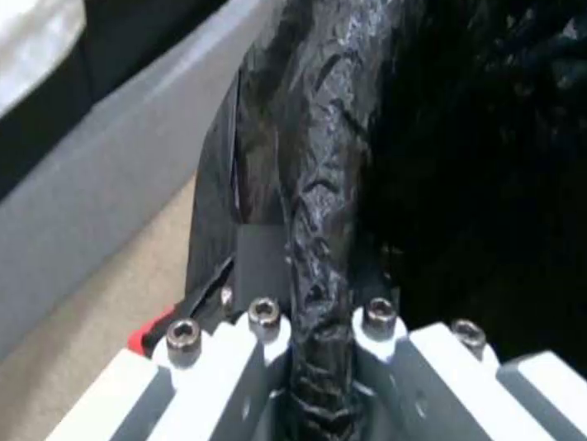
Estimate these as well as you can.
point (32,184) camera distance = 48.2 cm
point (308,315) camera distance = 9.6 cm
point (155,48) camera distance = 62.4 cm
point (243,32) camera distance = 78.5 cm
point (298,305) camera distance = 9.8 cm
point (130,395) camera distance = 7.5 cm
